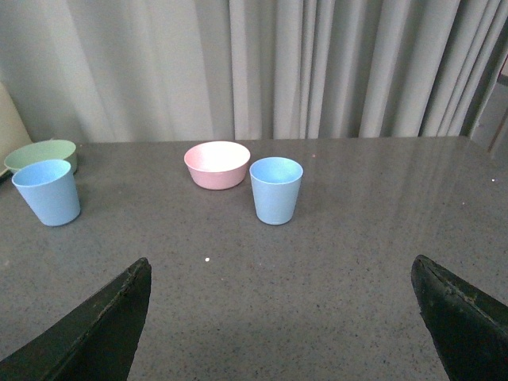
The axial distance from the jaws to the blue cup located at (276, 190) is 30 centimeters.
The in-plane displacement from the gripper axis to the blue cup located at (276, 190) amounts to 2 centimeters right and 14 centimeters down.
